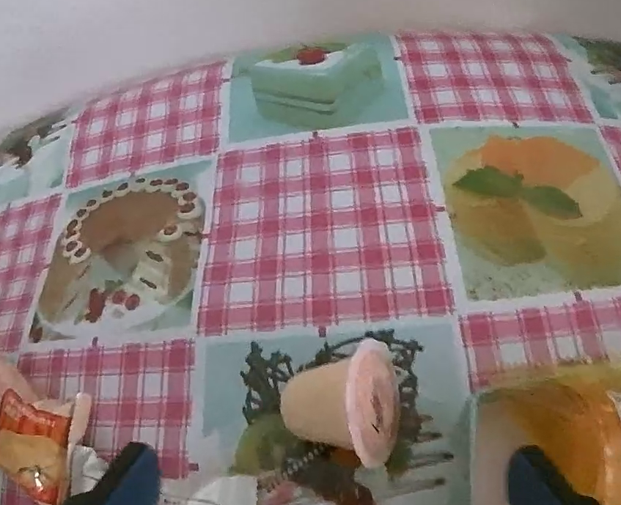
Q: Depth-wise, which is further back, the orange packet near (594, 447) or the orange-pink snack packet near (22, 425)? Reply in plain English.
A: I'd go with the orange-pink snack packet.
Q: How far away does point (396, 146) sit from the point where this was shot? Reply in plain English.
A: It's roughly 25.7 cm from the lens.
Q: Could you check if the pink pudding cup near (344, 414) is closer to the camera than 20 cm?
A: yep
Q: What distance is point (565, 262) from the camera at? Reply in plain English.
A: Depth: 20.0 cm.
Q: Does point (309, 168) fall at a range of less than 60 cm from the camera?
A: yep
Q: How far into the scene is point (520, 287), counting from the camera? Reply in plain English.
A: Roughly 19.7 cm.
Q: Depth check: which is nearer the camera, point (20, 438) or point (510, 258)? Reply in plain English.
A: Point (20, 438) is closer.
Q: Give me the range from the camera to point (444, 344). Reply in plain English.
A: It's 18.9 cm away.
